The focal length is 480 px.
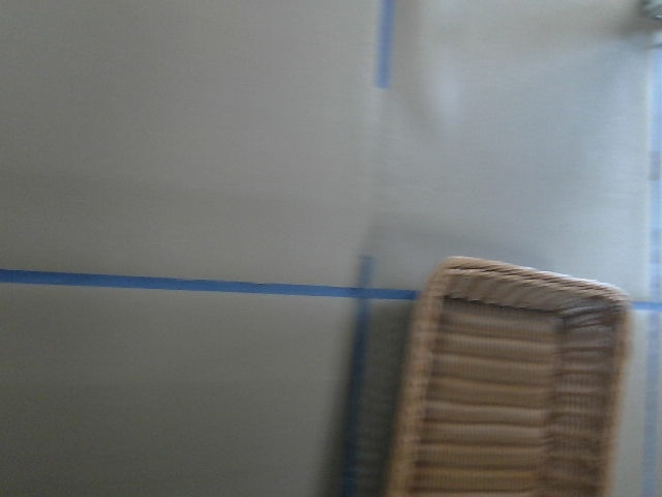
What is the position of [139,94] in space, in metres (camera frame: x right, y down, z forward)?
(-0.163, -0.132, 0.406)

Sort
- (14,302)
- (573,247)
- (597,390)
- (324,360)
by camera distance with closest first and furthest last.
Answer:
1. (14,302)
2. (324,360)
3. (597,390)
4. (573,247)

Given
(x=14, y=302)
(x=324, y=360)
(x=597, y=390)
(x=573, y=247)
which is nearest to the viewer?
(x=14, y=302)

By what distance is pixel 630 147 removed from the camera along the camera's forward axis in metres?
0.605

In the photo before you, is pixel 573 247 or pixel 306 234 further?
pixel 573 247

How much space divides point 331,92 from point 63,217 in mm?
263

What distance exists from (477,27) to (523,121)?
117 mm

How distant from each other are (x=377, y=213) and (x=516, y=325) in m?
0.196

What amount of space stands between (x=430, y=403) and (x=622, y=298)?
22.0 cm

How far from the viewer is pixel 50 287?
0.375m

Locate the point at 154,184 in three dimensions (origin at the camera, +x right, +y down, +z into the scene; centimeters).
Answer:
(-14.9, -5.6, 40.7)

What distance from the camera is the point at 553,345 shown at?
0.525 meters

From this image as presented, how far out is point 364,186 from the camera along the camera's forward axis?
18.62 inches

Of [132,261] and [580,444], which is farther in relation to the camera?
[580,444]

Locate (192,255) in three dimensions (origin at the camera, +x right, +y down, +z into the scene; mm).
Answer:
(-119, 3, 414)

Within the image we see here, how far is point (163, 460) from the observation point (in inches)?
15.57

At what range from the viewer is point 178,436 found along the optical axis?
40.0cm

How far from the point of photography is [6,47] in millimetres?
375

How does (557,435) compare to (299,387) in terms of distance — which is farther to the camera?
(557,435)

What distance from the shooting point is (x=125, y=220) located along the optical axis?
1.303 ft

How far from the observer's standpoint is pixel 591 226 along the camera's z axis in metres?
0.573

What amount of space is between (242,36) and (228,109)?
0.071 metres

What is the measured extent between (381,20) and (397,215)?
20.1 cm
